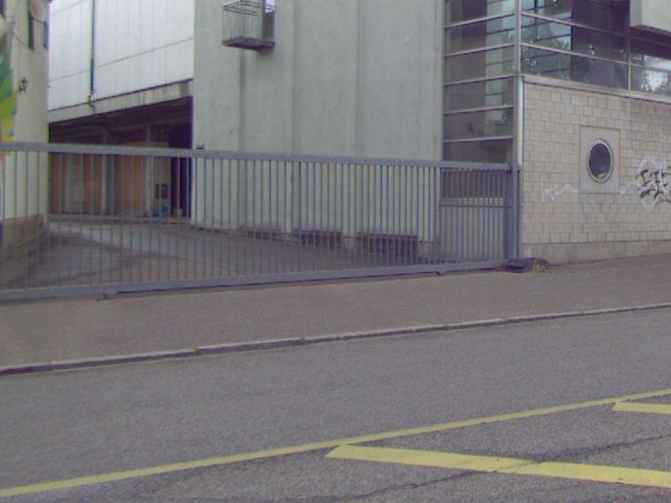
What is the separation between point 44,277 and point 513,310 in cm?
747

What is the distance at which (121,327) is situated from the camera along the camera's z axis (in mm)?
10186

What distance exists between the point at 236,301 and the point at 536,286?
173 inches

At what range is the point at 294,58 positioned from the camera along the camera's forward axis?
78.4 ft

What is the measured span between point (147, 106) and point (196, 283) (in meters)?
28.7

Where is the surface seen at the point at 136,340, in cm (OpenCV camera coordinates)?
(-193, 85, 963)

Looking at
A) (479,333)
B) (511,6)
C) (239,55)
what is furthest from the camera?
(239,55)

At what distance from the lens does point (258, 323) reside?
10.3 metres

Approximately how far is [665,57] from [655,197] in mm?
3332

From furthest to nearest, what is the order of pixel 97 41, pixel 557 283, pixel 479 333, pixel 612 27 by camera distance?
1. pixel 97 41
2. pixel 612 27
3. pixel 557 283
4. pixel 479 333

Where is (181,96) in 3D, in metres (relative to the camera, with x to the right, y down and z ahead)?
(-5.64, -5.69, 35.03)

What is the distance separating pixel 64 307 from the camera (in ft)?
37.4

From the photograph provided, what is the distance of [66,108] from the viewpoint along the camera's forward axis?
43.8m

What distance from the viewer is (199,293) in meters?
12.5

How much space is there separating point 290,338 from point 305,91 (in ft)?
47.8

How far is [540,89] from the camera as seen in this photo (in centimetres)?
1748

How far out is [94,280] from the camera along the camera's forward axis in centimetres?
1280

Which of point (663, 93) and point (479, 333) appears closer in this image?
point (479, 333)

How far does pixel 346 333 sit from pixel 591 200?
10218mm

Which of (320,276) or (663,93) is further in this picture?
(663,93)

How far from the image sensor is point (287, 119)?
78.7 feet

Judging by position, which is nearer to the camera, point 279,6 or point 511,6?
point 511,6

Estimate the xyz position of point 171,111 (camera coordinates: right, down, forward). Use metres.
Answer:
(-6.76, -5.81, 39.70)
